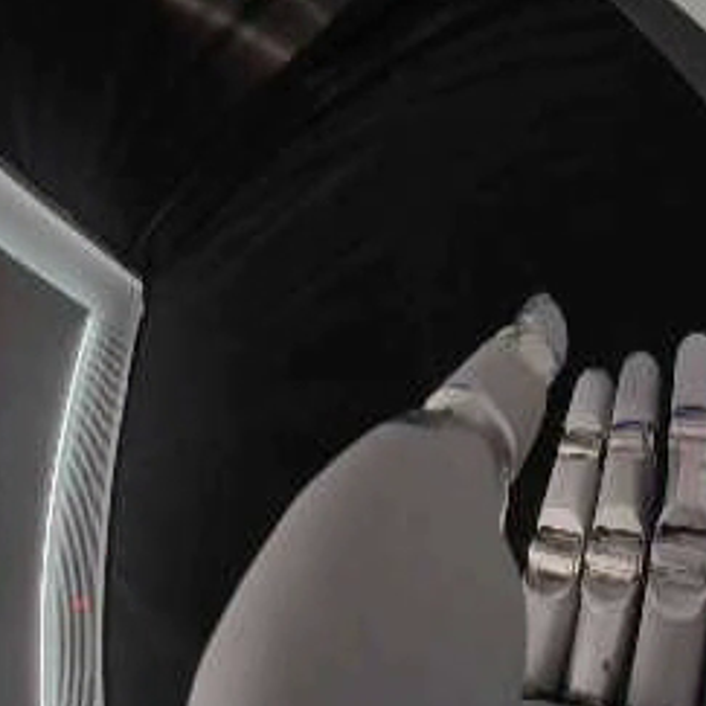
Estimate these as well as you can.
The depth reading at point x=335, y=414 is 89.5 centimetres.
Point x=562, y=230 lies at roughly 70.9 centimetres from the camera.
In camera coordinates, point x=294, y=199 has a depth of 129.5 centimetres.
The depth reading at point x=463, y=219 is 86.0 centimetres.
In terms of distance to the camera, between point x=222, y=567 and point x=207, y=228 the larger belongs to point x=207, y=228.
